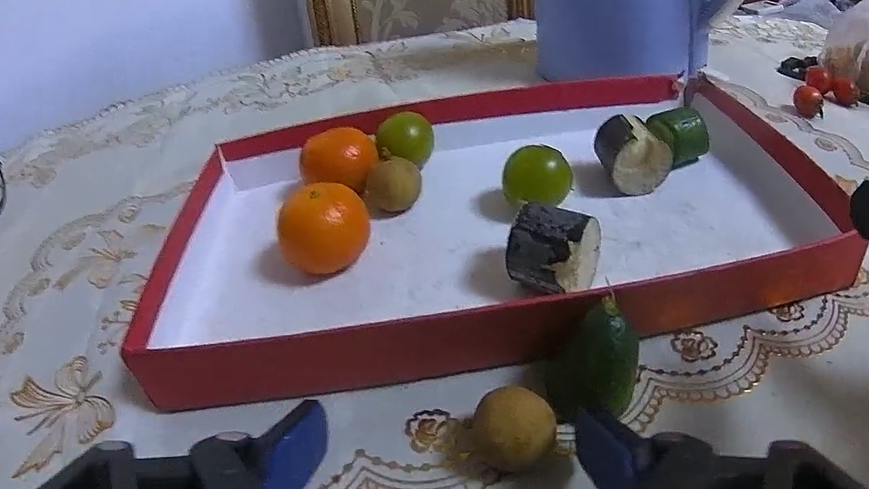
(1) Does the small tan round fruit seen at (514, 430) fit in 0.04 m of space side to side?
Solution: yes
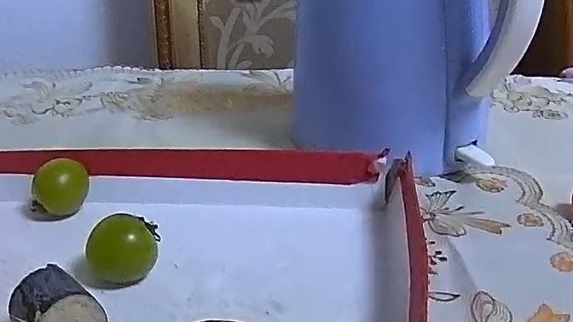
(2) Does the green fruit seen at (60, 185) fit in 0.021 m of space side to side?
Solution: no
